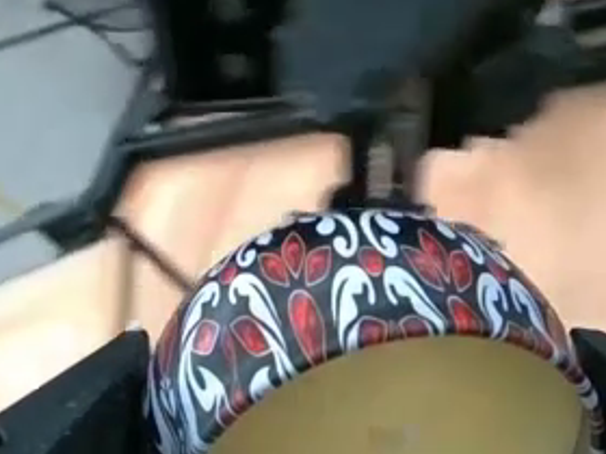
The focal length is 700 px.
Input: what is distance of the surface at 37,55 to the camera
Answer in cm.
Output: 304.9 centimeters
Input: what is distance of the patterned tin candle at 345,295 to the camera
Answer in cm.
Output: 7.7 centimeters
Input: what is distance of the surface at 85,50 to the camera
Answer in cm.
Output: 286.3 centimeters
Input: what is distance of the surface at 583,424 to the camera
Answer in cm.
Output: 9.3 centimeters
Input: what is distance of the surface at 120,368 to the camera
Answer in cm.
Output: 9.0 centimeters
